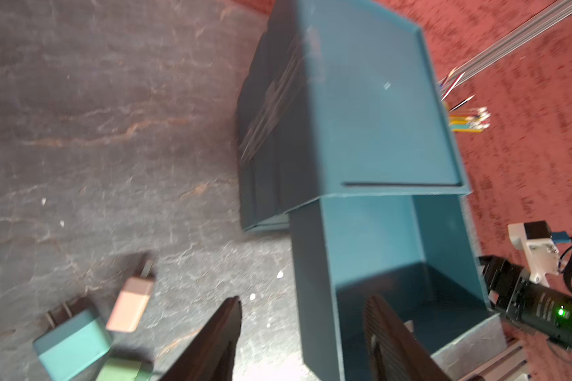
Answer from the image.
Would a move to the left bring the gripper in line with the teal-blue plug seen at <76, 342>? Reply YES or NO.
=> YES
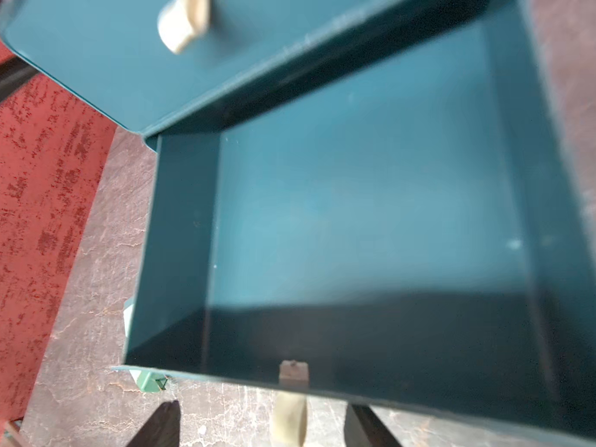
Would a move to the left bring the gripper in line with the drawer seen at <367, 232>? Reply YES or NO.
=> NO
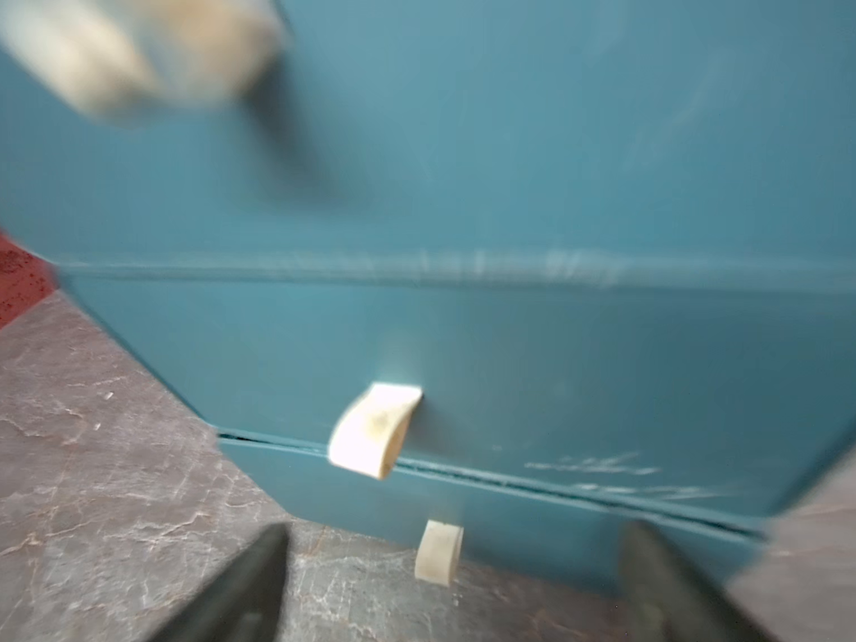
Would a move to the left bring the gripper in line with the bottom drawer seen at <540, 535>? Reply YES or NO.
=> NO
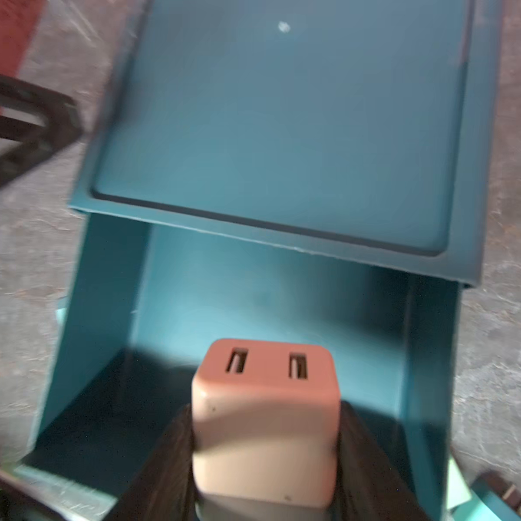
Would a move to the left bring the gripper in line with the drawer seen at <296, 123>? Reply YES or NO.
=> NO
